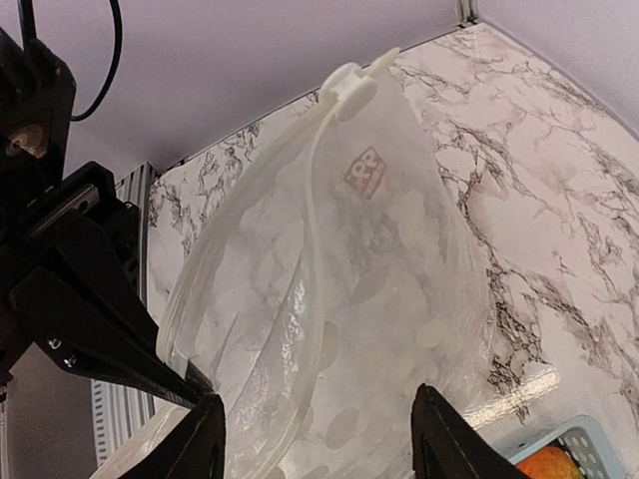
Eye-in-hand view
Prompt: How far off is pixel x=600, y=182 from whoever took this picture? Report lengths in millimeters. A rough figure will do. Number only.
Response: 293

Prompt: Give me the direct distance from pixel x=96, y=269 to pixel x=237, y=85. Report lengths in millimeters. A rough figure will do. Number only.
Response: 558

Prompt: Can you estimate how far pixel x=520, y=119 is from pixel x=600, y=182? Report lengths in millimeters. A rough figure will do. Number only.
Response: 134

